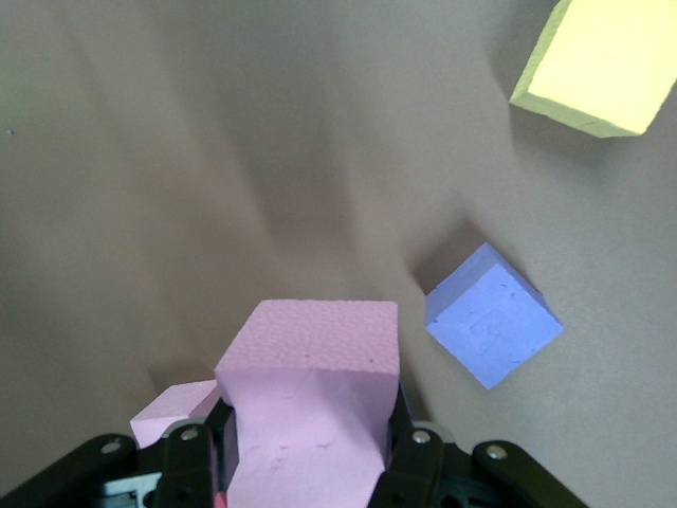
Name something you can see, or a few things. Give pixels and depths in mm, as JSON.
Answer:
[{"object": "yellow block", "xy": [604, 64], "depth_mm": 204}]

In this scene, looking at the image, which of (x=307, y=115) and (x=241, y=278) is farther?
(x=241, y=278)

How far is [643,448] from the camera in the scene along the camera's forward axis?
30.9 centimetres

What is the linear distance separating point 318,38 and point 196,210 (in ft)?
0.544

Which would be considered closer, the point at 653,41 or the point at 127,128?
the point at 653,41

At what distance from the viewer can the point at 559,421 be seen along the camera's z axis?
319mm

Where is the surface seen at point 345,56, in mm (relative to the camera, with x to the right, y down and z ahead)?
(2, -142, 287)

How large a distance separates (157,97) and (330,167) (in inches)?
6.03

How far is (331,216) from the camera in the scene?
12.53 inches

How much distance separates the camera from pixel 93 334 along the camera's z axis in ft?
1.328

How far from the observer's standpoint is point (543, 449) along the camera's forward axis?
327 mm

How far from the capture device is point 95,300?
39.3 cm

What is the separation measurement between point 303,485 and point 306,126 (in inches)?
9.55

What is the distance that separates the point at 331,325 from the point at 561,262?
0.210 metres

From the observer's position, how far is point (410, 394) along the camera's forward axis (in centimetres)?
34.2

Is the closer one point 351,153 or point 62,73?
point 351,153

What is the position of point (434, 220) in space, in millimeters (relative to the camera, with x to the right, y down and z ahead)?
(68, -28, 302)

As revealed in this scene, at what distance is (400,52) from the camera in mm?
278
